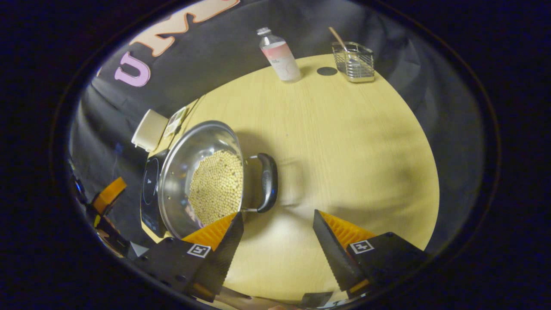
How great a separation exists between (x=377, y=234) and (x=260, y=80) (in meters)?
0.503

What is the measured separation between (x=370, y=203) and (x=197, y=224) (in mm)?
346

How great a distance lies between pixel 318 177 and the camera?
200mm

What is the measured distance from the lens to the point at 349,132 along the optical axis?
0.205 meters

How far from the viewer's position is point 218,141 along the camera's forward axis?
0.279 metres

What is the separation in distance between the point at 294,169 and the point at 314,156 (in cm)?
4.1

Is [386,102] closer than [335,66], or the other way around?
[386,102]

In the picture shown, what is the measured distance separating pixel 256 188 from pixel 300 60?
462 millimetres

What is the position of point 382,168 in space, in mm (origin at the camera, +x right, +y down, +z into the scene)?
(159, 18, 162)

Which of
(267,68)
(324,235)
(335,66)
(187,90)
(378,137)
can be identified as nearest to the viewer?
(324,235)

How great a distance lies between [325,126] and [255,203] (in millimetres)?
192

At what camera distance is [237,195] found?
24.2cm

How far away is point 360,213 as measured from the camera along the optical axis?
154 mm

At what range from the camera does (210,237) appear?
0.084 metres

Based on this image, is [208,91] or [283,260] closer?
[283,260]

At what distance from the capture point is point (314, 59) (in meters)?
0.322

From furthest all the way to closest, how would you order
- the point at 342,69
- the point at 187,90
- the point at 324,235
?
the point at 187,90 → the point at 342,69 → the point at 324,235

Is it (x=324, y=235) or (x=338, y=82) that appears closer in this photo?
(x=324, y=235)

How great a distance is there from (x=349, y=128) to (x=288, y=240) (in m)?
0.230

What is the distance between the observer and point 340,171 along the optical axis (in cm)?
19.0

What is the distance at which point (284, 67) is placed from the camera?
0.845 feet

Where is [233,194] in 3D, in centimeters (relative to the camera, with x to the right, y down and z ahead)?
(-8.0, 7.8, 24.5)

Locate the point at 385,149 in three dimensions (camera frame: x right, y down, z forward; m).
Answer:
(0.174, -0.016, 0.169)
